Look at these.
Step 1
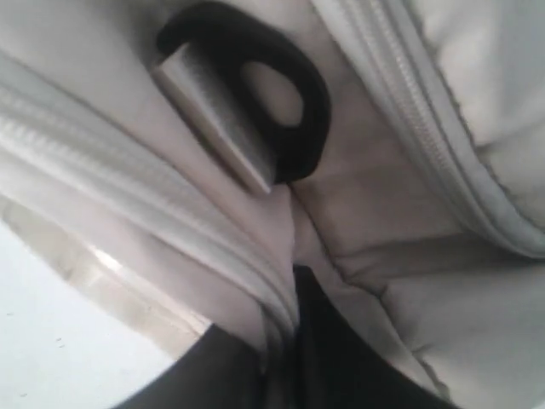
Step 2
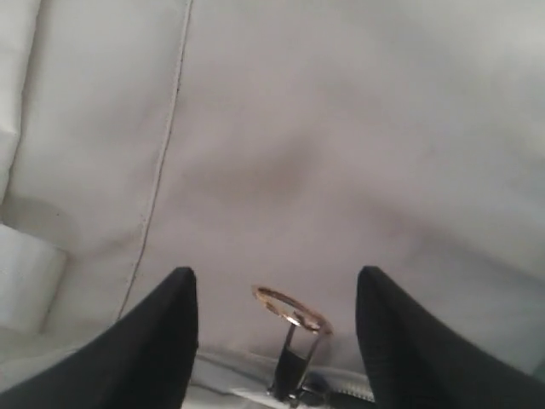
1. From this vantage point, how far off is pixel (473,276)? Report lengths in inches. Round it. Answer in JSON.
{"estimate_in": 8}
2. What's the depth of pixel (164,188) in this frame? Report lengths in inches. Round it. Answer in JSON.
{"estimate_in": 8}
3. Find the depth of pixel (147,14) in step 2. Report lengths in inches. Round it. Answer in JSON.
{"estimate_in": 9}
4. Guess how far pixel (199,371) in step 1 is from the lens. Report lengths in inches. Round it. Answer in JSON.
{"estimate_in": 3}
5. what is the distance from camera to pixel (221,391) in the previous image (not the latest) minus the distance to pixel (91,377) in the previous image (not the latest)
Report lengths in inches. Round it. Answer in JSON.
{"estimate_in": -8}
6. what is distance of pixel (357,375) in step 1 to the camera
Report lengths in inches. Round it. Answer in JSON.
{"estimate_in": 3}
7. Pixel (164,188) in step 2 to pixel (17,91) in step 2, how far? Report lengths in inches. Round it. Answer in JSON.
{"estimate_in": 3}
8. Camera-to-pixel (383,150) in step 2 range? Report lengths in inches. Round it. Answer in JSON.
{"estimate_in": 8}
